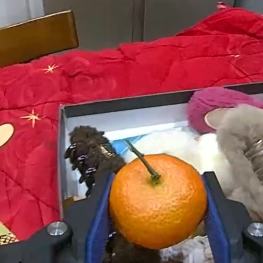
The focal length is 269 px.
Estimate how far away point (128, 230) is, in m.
0.092
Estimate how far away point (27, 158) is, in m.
0.231
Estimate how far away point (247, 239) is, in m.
0.073
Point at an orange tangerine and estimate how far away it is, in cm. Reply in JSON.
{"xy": [157, 205], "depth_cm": 9.1}
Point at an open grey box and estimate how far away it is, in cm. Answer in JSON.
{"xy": [114, 110], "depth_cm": 24.9}
